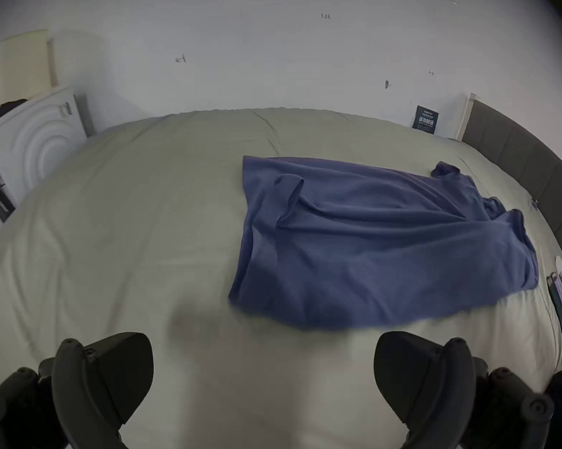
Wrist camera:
Give me the depth of the surface at (230, 316). Measure in centimetres.
=> 14.8
How much is the distance from the surface at (357, 232) to the surface at (230, 316) in centimetres?
=> 14.9
Could you estimate how far the surface at (357, 232) is from the camera in centimetres?
=> 20.7
What is the distance between the camera and the surface at (90, 235) in centimetres?
=> 18.8
Next, the distance between the surface at (253, 140) and the surface at (198, 277). Measure in centimetres.
=> 31.9
Could you estimate how much farther the surface at (332, 134) is from the camera than the surface at (198, 277) in centimetres?
=> 30.4
